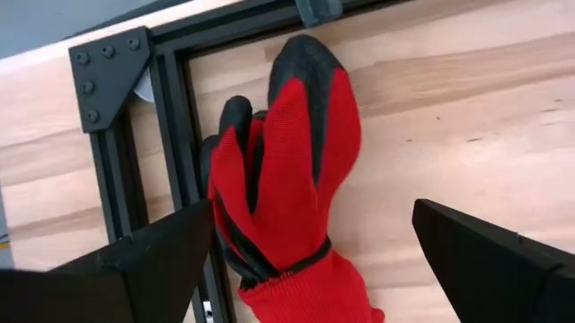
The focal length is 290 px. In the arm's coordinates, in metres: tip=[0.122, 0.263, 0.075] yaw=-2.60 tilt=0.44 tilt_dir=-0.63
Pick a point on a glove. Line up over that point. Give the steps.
Glove: at (280, 156)
Spot straight below the gripper: (323, 206)
Gap right in the image ≈ -0.017 m
Gap up in the image ≈ 0.023 m
Image right, in the arm's axes = (cos(yaw), sin(yaw)) = (cos(-2.60), sin(-2.60)) = (-0.857, -0.516)
Image up, in the arm's axes = (-sin(yaw), cos(yaw)) = (0.516, -0.857)
Move = gap right × image right + gap up × image up = -0.017 × (-0.857, -0.516) + 0.023 × (0.516, -0.857) = (0.026, -0.011) m
New position = tip + move = (0.122, 0.263) + (0.026, -0.011) = (0.148, 0.252) m
Distance to move = √(0.026² + (-0.011)²) = 0.028 m
Lined up before the move (within 0.02 m)? 0.028 ≥ 0.02, so no
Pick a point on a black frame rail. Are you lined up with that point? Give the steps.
Black frame rail: at (110, 59)
Spot straight below the gripper: (323, 206)
Gap right in the image ≈ -0.144 m
Gap up in the image ≈ 0.094 m
Image right, in the arm's axes = (cos(yaw), sin(yaw)) = (cos(-2.60), sin(-2.60)) = (-0.857, -0.516)
Image up, in the arm's axes = (-sin(yaw), cos(yaw)) = (0.516, -0.857)
Move = gap right × image right + gap up × image up = -0.144 × (-0.857, -0.516) + 0.094 × (0.516, -0.857) = (0.172, -0.006) m
New position = tip + move = (0.122, 0.263) + (0.172, -0.006) = (0.294, 0.257) m
Distance to move = √(0.172² + (-0.006)²) = 0.172 m
Lined up (within 0.02 m)? 0.172 ≥ 0.02, so no
